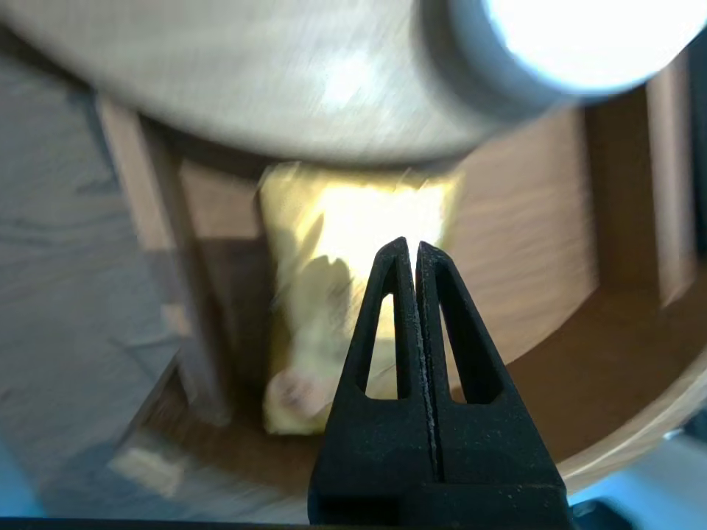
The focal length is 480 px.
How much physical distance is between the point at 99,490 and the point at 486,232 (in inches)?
31.15

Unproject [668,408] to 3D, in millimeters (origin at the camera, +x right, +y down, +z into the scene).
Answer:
(154, 70, 226)

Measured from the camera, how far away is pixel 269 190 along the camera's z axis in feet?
0.77

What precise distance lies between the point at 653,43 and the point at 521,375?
8.43 inches

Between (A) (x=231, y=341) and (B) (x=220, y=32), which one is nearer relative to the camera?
(B) (x=220, y=32)

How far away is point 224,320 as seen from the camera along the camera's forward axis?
0.958 feet

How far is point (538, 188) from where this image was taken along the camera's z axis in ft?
1.01

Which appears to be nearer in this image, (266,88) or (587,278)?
(266,88)

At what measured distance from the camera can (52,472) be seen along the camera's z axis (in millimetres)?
775

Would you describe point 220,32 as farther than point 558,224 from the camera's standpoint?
No

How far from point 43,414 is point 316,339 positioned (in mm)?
719

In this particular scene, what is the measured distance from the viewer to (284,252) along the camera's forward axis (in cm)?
23.6

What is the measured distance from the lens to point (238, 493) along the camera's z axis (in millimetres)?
219

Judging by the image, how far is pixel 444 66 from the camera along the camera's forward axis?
0.21 m

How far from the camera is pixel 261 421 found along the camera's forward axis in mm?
270

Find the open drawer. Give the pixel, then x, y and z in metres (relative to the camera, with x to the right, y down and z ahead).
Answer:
[535,242], at (0.122, -0.015, 0.315)

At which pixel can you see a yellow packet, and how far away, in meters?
(343, 242), 0.235 meters

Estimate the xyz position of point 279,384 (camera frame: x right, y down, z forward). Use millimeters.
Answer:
(-37, 61, 247)

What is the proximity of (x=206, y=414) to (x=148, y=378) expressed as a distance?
0.58 meters
